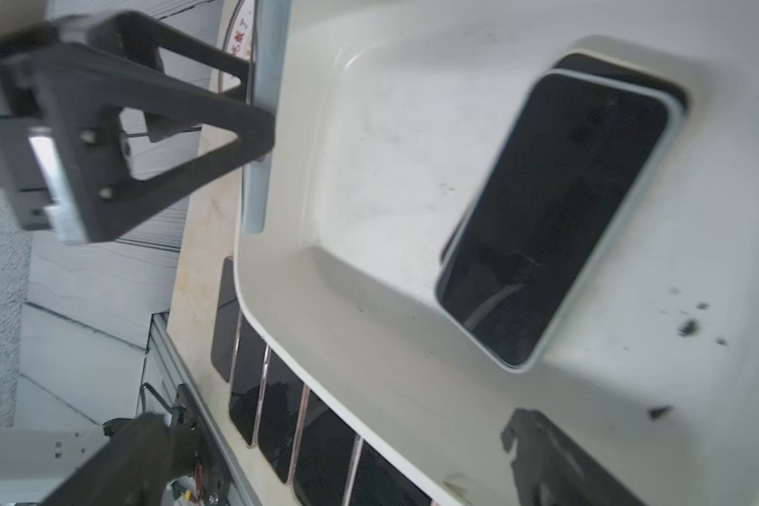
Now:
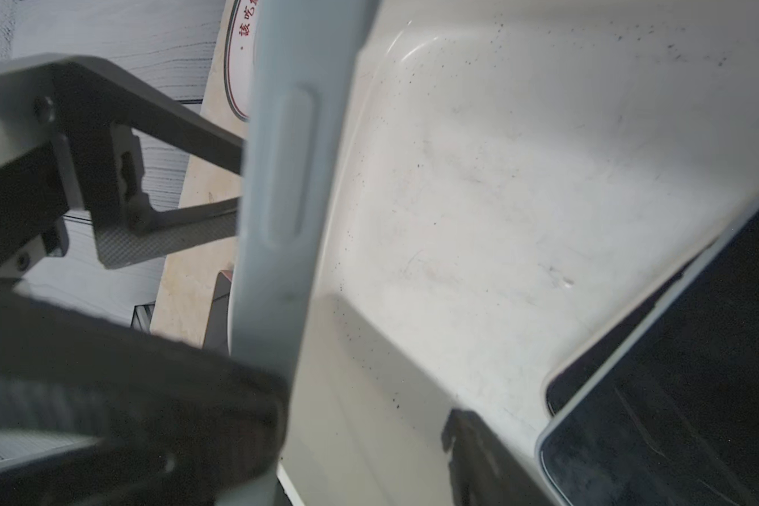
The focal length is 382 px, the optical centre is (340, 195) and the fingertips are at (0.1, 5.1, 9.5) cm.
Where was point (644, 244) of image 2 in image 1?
[487, 153]
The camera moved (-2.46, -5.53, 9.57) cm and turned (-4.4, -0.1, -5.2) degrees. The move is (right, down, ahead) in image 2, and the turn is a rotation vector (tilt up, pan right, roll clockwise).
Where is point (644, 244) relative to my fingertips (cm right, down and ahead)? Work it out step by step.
In image 1: (487, 153)
Lens distortion: small
With the camera's turn undone = (487, 153) rotated by (4.4, 0.1, 5.2) degrees = (494, 137)
Parallax in x = 494 − 644 = -150 px
Pixels from centre = 494 − 340 = 154 px
Depth = (focal length × move right − pixels from centre × move ahead) / parallax = (382 × (-2.46) − 154 × 9.57) / (-150) = (-939.72 − 1473.78) / (-150) = -2413.5 / (-150) = 16.1 cm
Right of the camera ≈ 12.8 cm
Down from the camera ≈ 1.9 cm
Offset = (right, down, depth) − fingertips = (12.8, 1.9, 16.1) − (0.1, 5.1, 9.5) = (12.7, -3.2, 6.6) cm
Would the fingertips close on that exact spot? no
